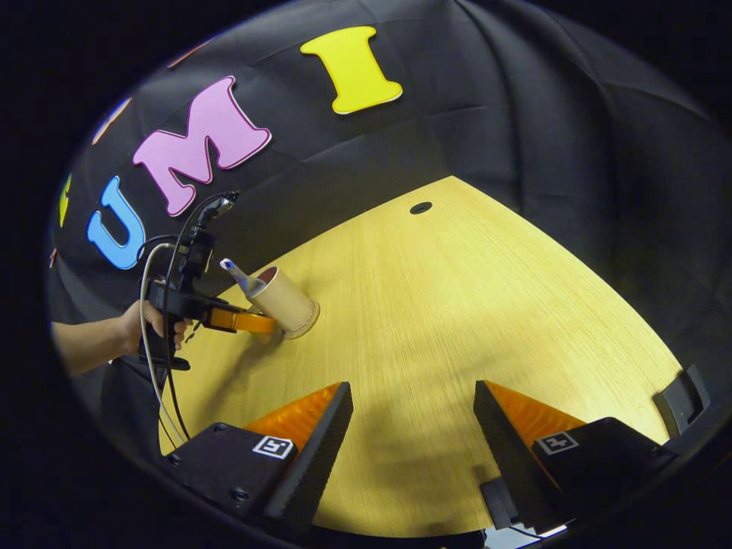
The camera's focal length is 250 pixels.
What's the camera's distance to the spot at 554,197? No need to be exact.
roughly 42 centimetres
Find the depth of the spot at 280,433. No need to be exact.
roughly 8 centimetres
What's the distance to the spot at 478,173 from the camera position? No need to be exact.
roughly 54 centimetres
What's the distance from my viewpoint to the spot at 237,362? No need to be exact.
roughly 43 centimetres
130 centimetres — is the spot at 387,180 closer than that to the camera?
yes
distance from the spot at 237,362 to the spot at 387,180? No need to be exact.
roughly 60 centimetres
